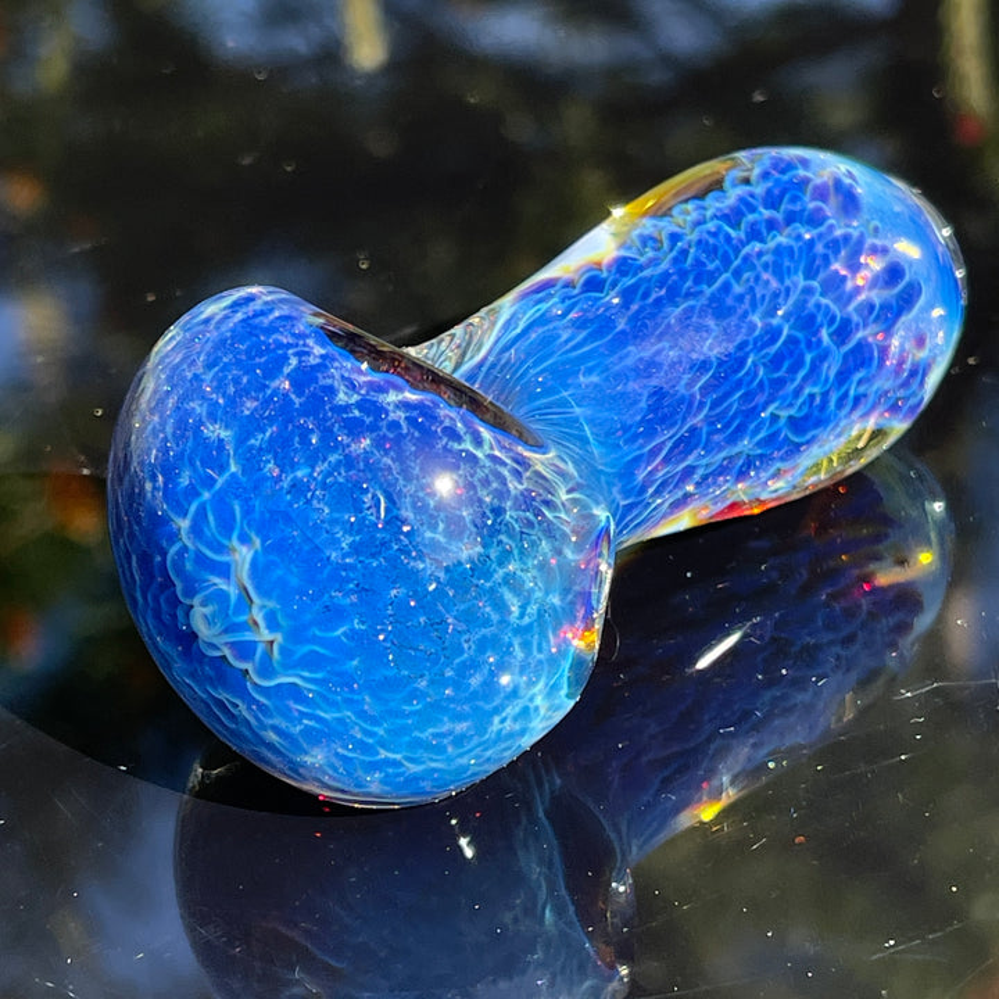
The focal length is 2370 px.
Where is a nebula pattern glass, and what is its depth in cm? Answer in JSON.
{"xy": [504, 461], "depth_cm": 20.4}
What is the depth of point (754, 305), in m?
0.229
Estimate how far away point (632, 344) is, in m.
0.226
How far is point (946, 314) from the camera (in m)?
0.241
